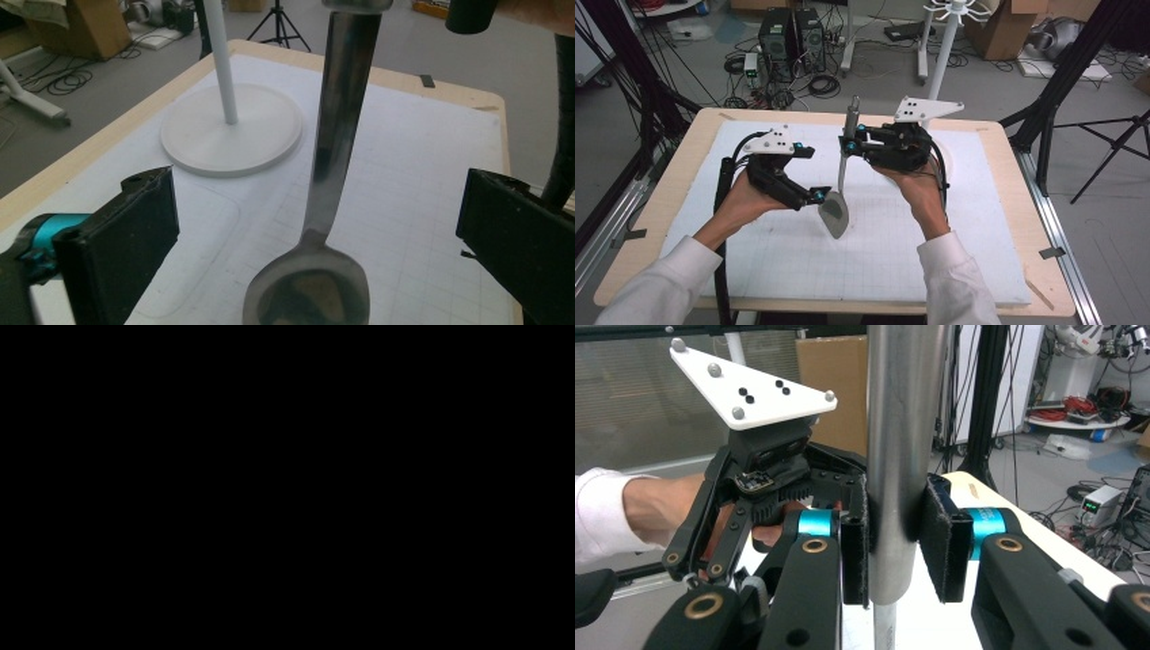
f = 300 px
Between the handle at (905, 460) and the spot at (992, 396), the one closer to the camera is the handle at (905, 460).
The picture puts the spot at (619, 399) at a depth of 2.21 m.
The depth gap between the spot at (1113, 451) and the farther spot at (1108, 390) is 0.35 m.
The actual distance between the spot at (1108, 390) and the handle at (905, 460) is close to 3.33 m.
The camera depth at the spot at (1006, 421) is 2.30 m.
